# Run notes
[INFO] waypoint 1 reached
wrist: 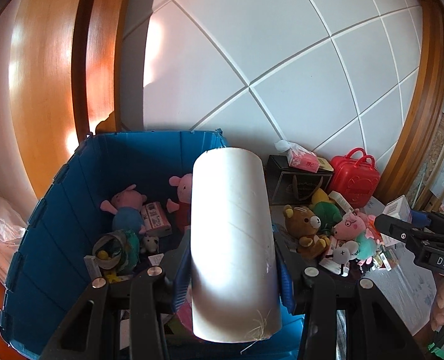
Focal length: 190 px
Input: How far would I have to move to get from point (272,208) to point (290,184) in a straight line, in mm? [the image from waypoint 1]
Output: Approximately 128 mm.
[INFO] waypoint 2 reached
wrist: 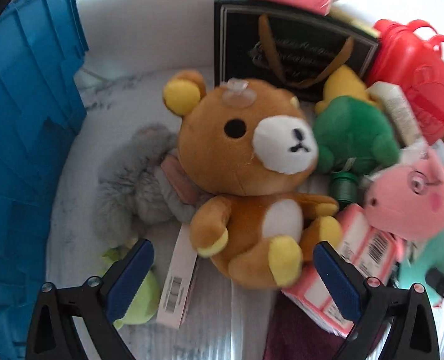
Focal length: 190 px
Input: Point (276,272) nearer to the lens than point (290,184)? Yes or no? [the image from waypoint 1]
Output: yes
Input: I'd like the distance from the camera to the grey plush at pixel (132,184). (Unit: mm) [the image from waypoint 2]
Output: Estimated at 176 mm.
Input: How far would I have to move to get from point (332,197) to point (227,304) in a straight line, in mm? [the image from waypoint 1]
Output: Roughly 779 mm in a straight line.
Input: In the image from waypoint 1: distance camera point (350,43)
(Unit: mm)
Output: The camera is 520 mm from point (350,43).
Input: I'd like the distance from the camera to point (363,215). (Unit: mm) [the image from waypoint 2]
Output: 153 mm.
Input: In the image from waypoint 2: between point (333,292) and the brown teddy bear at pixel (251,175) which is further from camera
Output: The brown teddy bear at pixel (251,175) is the farther one.
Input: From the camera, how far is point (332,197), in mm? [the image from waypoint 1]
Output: Roughly 704 mm from the viewpoint.
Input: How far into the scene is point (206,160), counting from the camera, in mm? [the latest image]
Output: It's about 135 mm away.
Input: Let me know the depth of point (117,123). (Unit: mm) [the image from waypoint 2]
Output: Point (117,123) sits about 300 mm away.
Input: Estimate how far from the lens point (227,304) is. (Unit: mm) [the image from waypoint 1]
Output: Its depth is about 73 mm.
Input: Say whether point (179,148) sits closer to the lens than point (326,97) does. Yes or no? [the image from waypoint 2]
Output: yes
